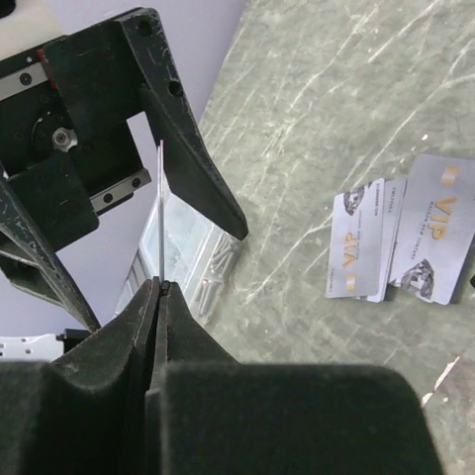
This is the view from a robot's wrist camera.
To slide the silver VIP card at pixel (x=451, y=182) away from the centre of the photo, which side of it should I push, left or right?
left
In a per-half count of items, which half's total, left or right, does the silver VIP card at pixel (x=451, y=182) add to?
right
